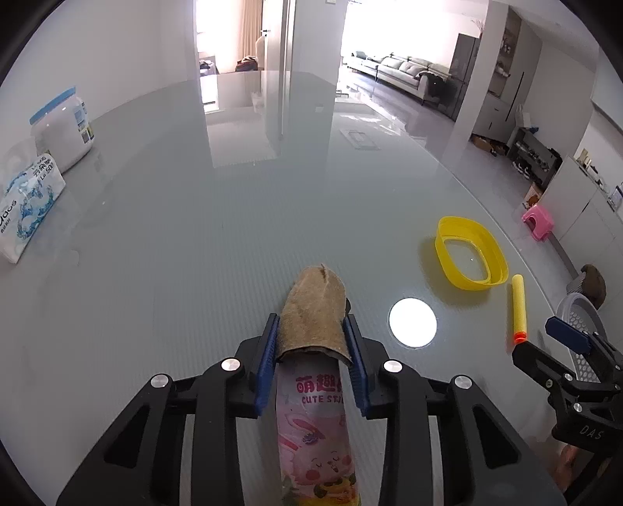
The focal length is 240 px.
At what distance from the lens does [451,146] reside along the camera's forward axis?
2.22 m

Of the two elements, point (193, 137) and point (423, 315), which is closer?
point (423, 315)

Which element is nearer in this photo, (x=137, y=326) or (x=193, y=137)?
(x=137, y=326)

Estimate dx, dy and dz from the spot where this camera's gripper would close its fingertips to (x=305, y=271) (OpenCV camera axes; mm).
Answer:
(-4, -28, 10)

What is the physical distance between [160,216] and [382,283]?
197 mm

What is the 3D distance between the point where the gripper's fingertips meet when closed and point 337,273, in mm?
46

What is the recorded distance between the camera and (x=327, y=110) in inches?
14.57

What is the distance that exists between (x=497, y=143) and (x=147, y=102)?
4298 millimetres

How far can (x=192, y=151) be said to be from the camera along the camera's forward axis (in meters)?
0.26

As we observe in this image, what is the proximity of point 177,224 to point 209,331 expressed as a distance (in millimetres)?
103

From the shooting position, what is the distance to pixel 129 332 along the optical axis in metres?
0.12

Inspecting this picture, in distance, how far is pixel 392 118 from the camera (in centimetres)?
249.9

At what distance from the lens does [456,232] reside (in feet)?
0.62

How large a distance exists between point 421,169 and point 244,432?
324 millimetres

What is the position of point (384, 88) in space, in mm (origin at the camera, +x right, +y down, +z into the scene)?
(1473, -3475, 3732)

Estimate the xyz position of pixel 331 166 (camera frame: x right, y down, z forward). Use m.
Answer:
(0.022, -0.103, 0.246)

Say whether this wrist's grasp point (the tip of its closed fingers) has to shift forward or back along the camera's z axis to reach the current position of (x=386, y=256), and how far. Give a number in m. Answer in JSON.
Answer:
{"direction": "forward", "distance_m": 0.046}

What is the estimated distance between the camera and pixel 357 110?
39.0 cm

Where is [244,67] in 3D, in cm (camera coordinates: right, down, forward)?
(-101.7, -290.8, 261.9)

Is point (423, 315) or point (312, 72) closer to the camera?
point (423, 315)

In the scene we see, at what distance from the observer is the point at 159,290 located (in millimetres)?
142

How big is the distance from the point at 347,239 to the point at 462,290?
0.10 metres

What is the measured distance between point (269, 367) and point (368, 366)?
0.04 meters

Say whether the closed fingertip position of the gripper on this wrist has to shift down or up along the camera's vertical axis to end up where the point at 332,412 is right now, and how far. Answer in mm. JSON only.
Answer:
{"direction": "down", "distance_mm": 28}

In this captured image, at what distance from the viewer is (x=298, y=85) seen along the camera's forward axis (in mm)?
499

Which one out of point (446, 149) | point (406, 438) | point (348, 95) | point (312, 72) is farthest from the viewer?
point (446, 149)

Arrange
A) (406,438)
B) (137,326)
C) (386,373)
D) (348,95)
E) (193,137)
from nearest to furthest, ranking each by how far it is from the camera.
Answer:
(406,438) → (386,373) → (137,326) → (193,137) → (348,95)
